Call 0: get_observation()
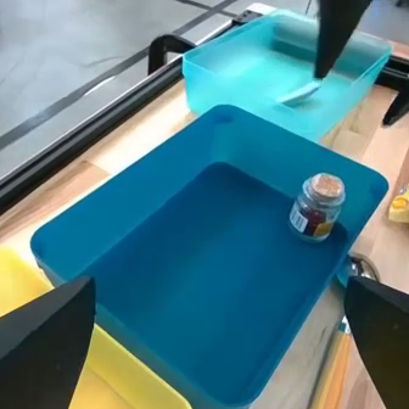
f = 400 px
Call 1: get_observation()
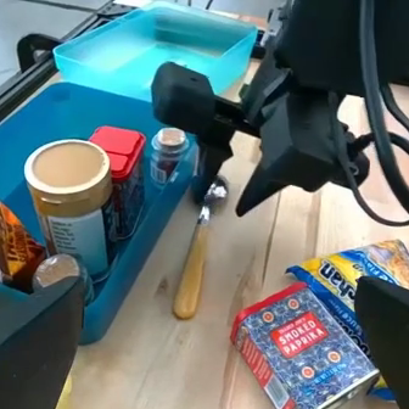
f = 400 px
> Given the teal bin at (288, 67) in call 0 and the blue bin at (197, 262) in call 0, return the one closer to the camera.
blue bin
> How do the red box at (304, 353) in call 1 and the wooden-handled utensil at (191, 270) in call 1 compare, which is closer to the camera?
red box
